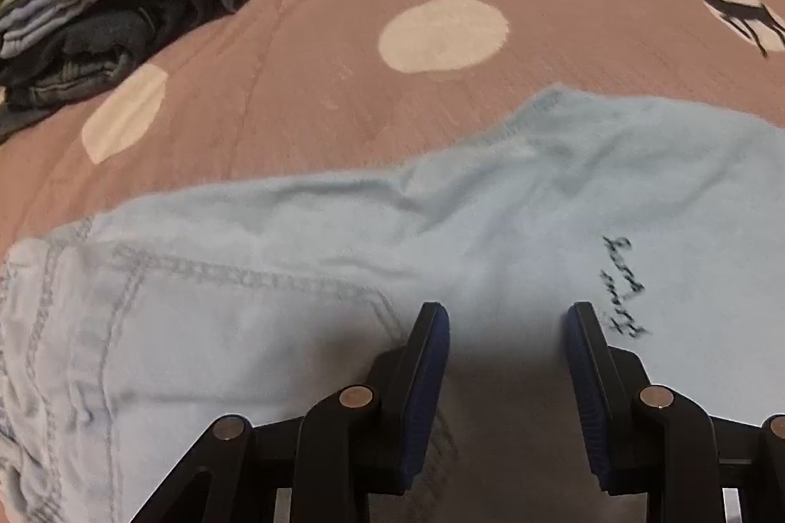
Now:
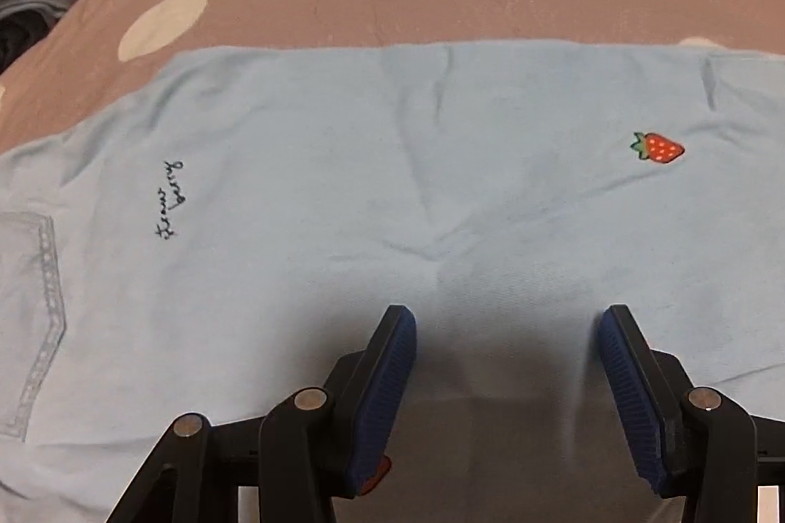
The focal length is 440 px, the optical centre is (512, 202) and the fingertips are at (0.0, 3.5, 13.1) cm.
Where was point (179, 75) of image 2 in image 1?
[614, 130]
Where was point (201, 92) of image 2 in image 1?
[644, 155]
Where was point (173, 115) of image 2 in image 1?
[607, 178]
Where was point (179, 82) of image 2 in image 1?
[616, 140]
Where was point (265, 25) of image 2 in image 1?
[608, 66]
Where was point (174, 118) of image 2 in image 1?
[609, 182]
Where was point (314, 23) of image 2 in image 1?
[666, 77]
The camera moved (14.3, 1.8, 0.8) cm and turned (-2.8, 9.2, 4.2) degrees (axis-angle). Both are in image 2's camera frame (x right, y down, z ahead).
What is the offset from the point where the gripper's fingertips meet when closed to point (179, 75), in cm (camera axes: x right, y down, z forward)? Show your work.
In image 1: (614, 130)
Lens distortion: too large to triangulate
Depth: about 14.2 cm
Right of the camera: about -14.2 cm
Down from the camera: about -5.4 cm
From the fingertips = (right, down, depth) - fingertips = (-14.2, -5.4, 14.2) - (0.0, 3.5, 13.1) = (-14.2, -8.9, 1.1) cm
Between the fingers? no
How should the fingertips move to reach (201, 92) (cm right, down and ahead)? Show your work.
In image 1: (644, 155)
Lens distortion: too large to triangulate
Depth: about 14.5 cm
Right of the camera: about -12.9 cm
Down from the camera: about -4.5 cm
From the fingertips = (right, down, depth) - fingertips = (-12.9, -4.5, 14.5) - (0.0, 3.5, 13.1) = (-12.9, -8.0, 1.4) cm
Between the fingers? no
